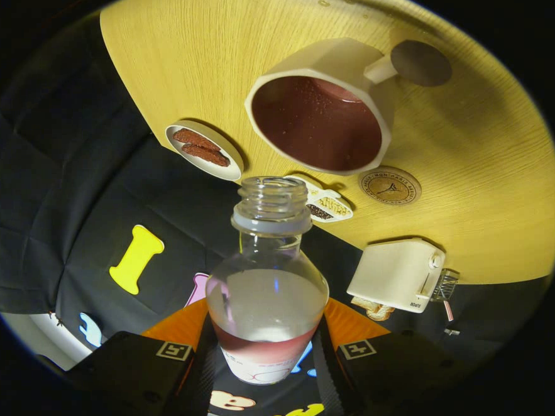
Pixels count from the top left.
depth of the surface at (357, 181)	32 cm
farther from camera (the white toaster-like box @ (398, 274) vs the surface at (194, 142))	the surface at (194, 142)
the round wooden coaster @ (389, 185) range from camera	28 cm
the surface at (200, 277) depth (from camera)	62 cm
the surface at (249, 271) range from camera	9 cm
